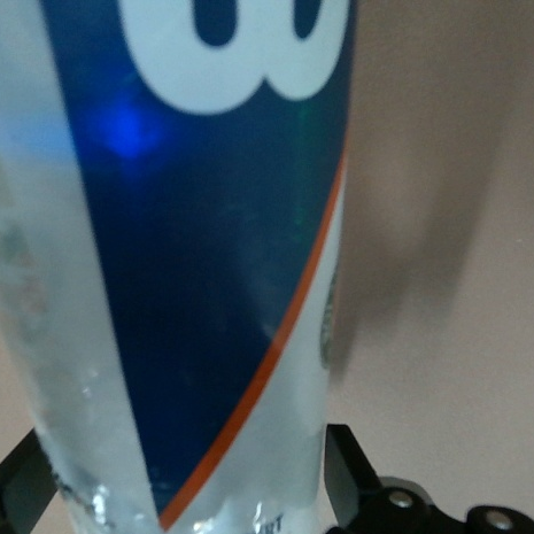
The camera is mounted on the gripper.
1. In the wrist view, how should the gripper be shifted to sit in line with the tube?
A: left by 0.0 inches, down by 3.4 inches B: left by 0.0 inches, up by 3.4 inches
B
